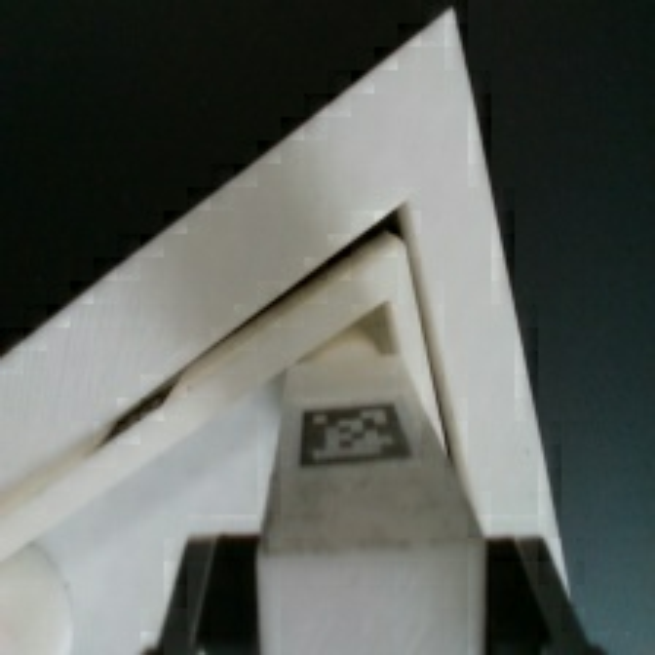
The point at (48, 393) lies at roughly 12 centimeters from the camera.
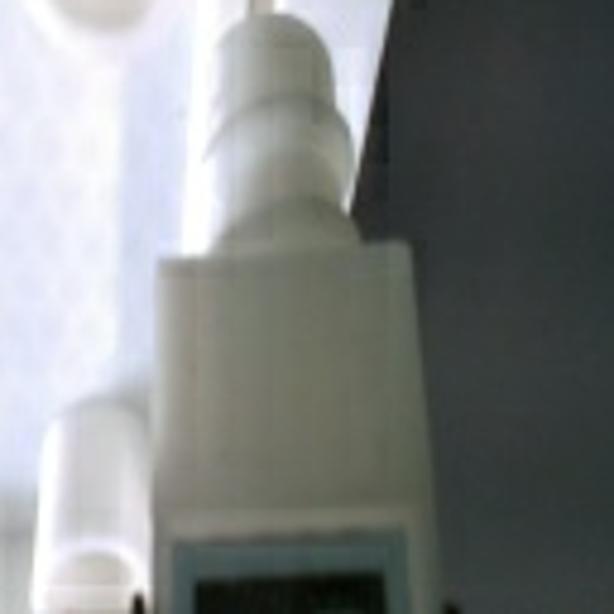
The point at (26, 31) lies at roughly 16 centimeters from the camera.
